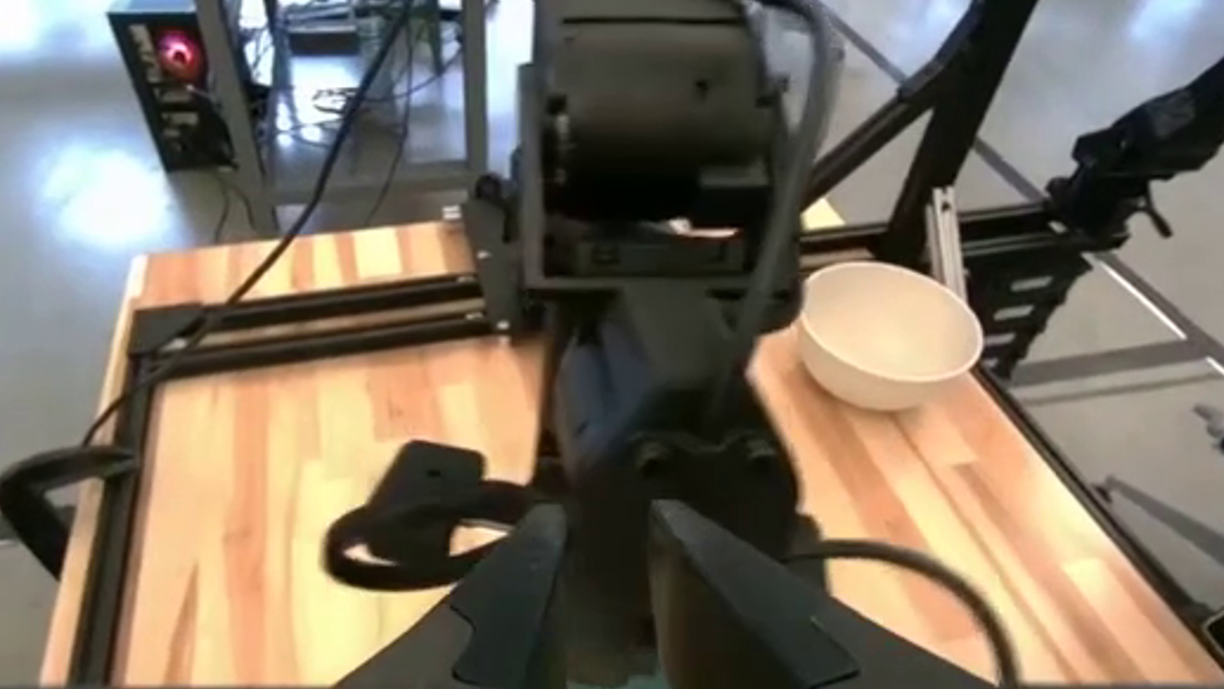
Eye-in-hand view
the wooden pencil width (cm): No wooden pencil visible
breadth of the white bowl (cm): 15.5
